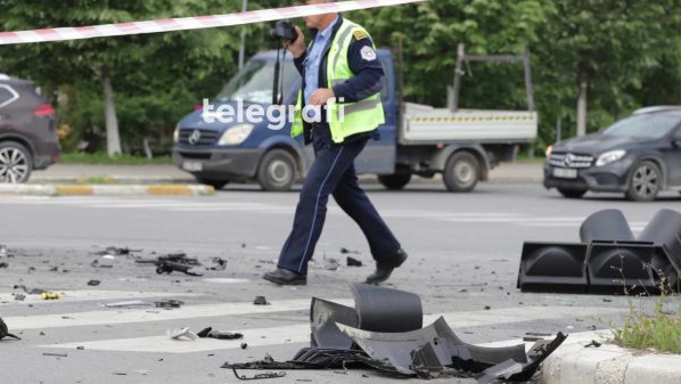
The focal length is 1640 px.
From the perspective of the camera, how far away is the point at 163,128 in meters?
52.1

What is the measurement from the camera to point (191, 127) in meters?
26.3

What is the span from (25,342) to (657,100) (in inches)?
2222

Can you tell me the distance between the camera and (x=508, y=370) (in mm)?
6720

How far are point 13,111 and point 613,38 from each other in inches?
1147

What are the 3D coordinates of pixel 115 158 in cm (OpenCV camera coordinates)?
(-518, -76, 3772)

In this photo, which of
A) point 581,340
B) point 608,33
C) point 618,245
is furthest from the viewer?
point 608,33

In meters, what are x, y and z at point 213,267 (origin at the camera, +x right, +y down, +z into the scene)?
(-0.92, 0.54, 11.85)

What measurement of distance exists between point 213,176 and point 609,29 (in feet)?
88.2

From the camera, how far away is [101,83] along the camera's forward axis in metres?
40.0

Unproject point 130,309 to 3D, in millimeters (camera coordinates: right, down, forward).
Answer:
(-1151, 642, 8978)

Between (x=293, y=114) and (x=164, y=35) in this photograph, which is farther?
(x=164, y=35)

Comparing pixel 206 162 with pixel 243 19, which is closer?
pixel 243 19

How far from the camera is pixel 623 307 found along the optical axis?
32.0ft

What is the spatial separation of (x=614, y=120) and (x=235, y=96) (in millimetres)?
33882

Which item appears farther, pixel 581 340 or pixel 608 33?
pixel 608 33

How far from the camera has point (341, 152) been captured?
10.3 m

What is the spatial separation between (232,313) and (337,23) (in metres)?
2.38

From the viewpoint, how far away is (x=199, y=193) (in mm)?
24109

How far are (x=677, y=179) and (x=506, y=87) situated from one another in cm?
2033

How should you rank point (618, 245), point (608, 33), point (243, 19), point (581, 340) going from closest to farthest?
point (581, 340) → point (243, 19) → point (618, 245) → point (608, 33)

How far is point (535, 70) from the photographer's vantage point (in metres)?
51.5

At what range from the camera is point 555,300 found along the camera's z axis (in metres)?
10.1
